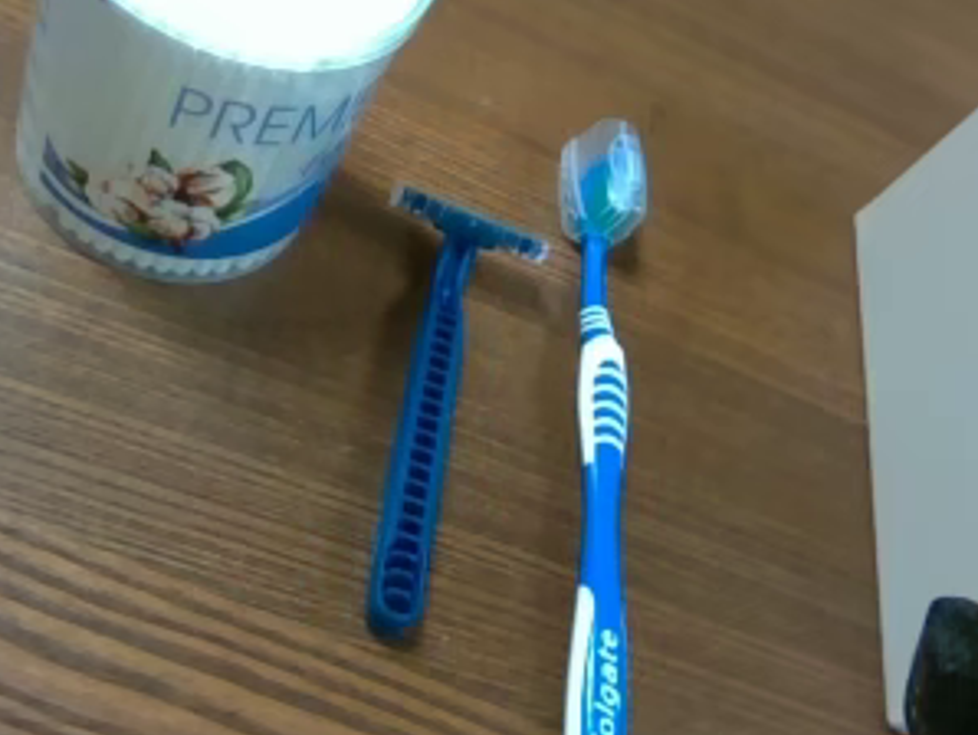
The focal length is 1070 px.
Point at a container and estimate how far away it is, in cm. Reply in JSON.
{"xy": [182, 139], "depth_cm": 21.3}
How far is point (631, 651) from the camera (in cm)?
24.3
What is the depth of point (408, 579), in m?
0.224
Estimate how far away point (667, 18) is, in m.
0.407
